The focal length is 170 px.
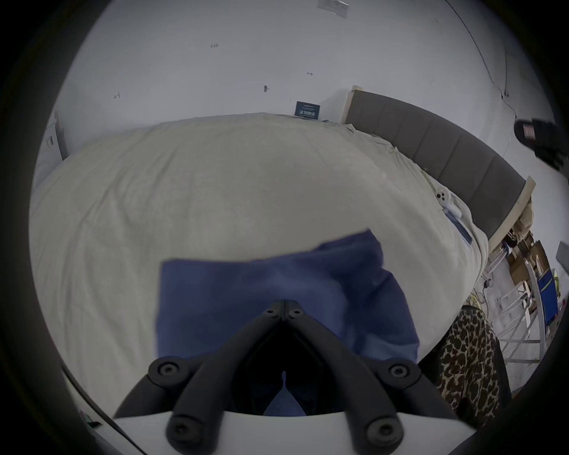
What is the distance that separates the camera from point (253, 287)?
16.1 cm

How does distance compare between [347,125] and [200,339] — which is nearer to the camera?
[200,339]

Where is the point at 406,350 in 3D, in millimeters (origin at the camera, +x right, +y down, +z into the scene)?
(140, 141, 124)

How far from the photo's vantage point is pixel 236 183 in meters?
0.28

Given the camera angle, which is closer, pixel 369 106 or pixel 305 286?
pixel 305 286

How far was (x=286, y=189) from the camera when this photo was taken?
29.4cm

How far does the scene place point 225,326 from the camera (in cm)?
13.1

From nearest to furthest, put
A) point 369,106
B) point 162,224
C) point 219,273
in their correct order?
point 219,273 → point 162,224 → point 369,106

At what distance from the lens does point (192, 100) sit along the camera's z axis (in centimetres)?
70.8

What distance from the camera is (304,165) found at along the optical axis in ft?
1.22

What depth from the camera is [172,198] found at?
0.757ft

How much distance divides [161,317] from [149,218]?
0.15 meters

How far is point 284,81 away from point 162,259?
1.16 meters

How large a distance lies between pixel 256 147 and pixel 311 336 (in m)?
0.44

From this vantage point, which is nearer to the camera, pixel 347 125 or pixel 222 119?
pixel 222 119

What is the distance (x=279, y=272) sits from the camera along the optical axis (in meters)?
0.17

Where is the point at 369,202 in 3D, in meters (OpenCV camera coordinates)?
(0.175, -0.054, 0.318)

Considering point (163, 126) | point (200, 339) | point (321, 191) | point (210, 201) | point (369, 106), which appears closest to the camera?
point (200, 339)

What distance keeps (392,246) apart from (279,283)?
20.2 cm

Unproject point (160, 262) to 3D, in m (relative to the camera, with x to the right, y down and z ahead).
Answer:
(-0.145, 0.040, 0.159)

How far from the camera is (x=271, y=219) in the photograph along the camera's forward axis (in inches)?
9.31

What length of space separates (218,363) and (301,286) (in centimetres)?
13.0

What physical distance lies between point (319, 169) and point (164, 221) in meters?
0.33
